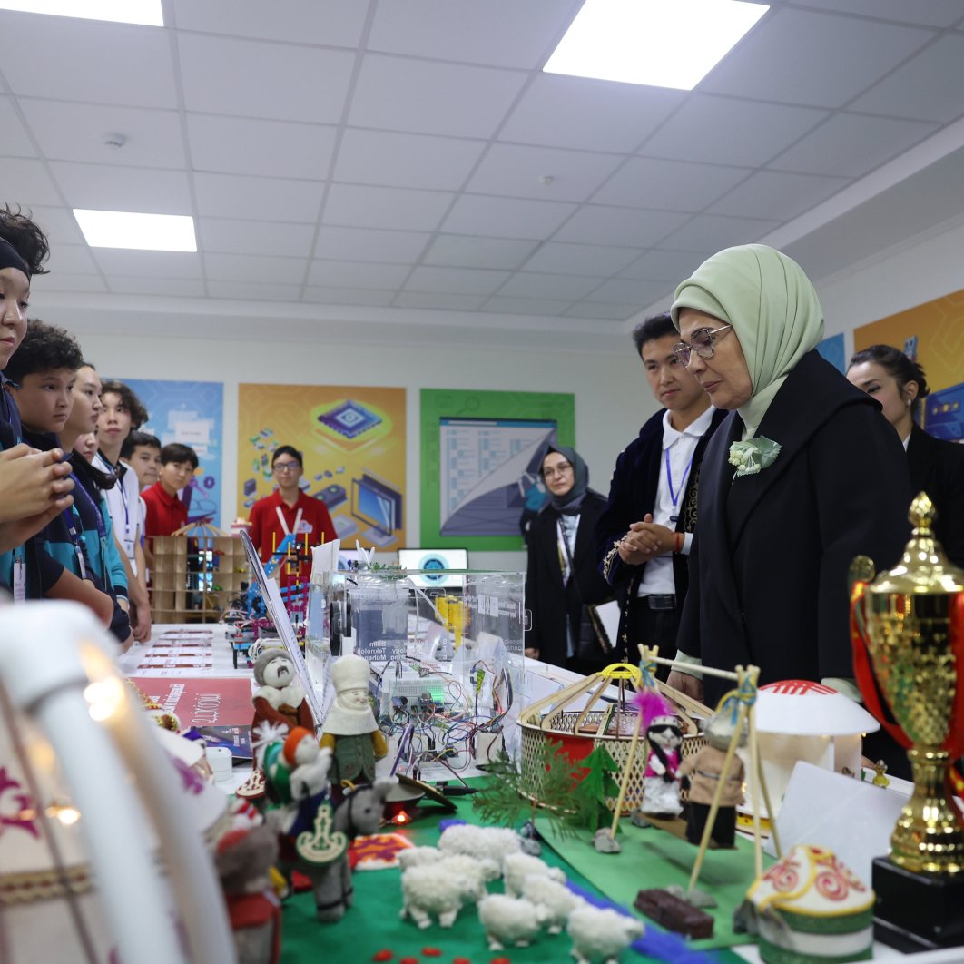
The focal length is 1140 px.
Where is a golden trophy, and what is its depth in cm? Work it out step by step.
Pixel: (937, 728)
Opposite edges: (919, 496), (950, 946)
Size in pixels = √((950 - 919)² + (946 - 496)²) = 451 px
Physical size ≈ 45.2 cm
Distance = focal length × physical size / size in pixels = 1140 × 45.2 / 451 = 114.3 cm
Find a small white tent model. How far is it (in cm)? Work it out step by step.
Pixel: (808, 732)
Opposite edges: (759, 745), (871, 716)
Size in pixels = √((871 - 759)² + (745 - 716)²) = 116 px
Physical size ≈ 14.3 cm
Distance = focal length × physical size / size in pixels = 1140 × 14.3 / 116 = 140.5 cm
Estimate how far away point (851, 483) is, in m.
1.921
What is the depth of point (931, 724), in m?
1.153
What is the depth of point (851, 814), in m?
1.283
